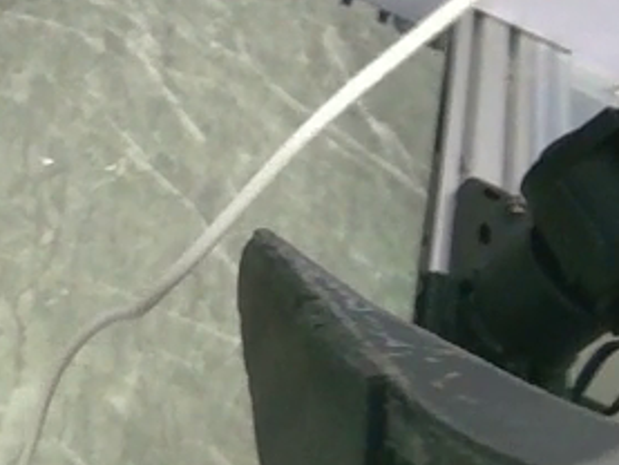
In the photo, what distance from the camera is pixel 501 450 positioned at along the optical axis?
75mm

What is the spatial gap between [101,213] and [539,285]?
216 millimetres

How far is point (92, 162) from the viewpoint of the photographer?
0.507 m

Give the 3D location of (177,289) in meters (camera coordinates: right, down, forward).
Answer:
(-0.067, 0.028, 0.485)

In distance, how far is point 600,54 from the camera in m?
0.784

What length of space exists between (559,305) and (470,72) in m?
0.258

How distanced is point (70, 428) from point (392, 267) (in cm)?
22.0

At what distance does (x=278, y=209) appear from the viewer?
0.552 m

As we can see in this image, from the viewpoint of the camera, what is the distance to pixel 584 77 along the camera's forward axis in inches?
30.45

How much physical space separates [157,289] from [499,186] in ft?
0.893

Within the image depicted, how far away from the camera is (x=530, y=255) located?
1.690 ft

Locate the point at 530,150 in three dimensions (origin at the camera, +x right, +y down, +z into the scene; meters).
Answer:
(0.141, -0.056, 0.687)

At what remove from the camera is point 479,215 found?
60.9cm

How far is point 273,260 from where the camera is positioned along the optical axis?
13.1 cm

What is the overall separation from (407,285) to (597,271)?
0.401 feet

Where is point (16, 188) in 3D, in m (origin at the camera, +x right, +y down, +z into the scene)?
(-0.148, -0.021, 0.473)

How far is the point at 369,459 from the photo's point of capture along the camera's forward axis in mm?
90

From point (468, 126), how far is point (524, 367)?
197 millimetres
